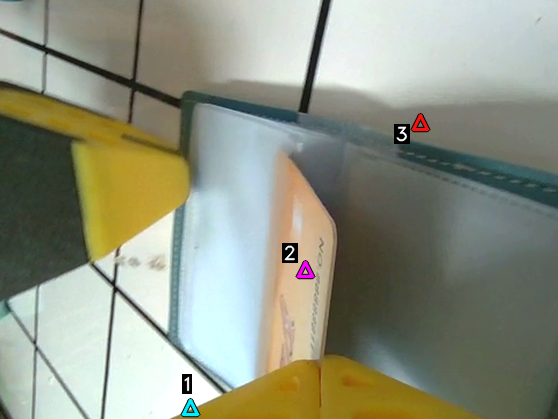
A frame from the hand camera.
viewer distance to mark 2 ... 0.113 m
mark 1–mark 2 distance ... 0.118 m
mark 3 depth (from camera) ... 0.111 m
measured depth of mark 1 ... 0.197 m
